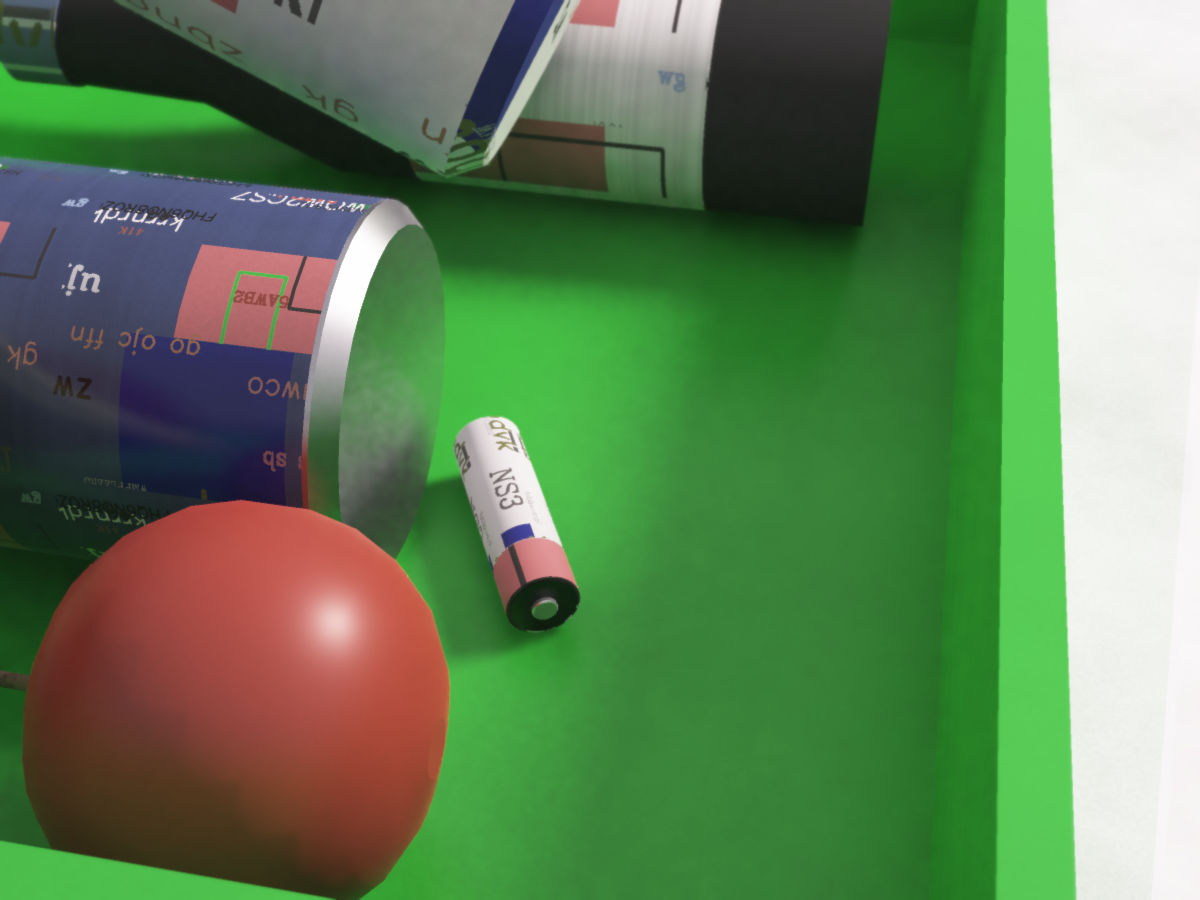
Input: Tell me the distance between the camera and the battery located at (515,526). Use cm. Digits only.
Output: 31.0
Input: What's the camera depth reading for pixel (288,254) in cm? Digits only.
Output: 27.5
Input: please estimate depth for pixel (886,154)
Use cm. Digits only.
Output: 45.0
